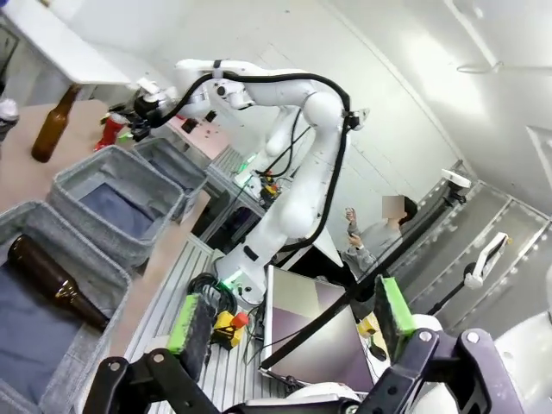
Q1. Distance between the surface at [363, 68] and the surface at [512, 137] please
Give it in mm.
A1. 1765 millimetres

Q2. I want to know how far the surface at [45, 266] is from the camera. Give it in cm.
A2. 35.4 centimetres

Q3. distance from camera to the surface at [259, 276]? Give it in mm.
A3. 1024 millimetres

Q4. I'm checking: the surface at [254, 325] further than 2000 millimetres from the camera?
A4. no

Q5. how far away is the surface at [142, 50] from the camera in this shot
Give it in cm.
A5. 266.1 centimetres

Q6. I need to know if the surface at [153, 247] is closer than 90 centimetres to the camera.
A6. yes

